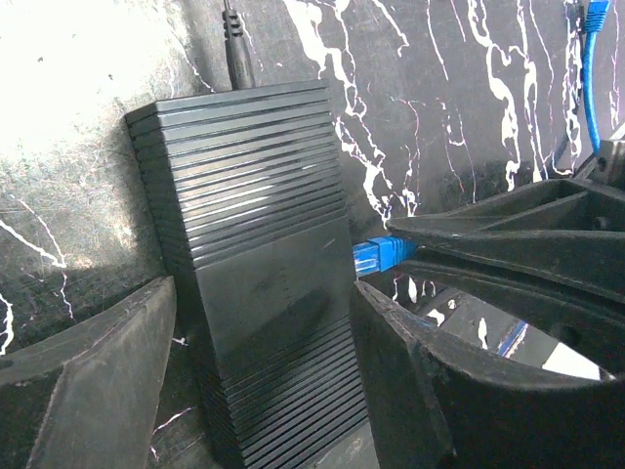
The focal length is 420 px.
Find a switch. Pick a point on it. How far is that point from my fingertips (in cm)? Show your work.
Where the fingertips would meet: pixel (261, 289), depth ≈ 14.9 cm
Switch: pixel (252, 194), depth ≈ 13.9 cm
Forward = object depth − fingertip depth = 13.9 − 14.9 = -1.0 cm
Right of the fingertips ≈ -0.3 cm
Down from the fingertips ≈ -3.2 cm
Straight-line distance = √(forward² + right² + down²) = √((-1.0)² + (-0.3)² + (-3.2)²) = 3.4 cm
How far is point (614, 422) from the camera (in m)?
0.041
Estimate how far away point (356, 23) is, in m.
0.195
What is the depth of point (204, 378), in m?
0.152
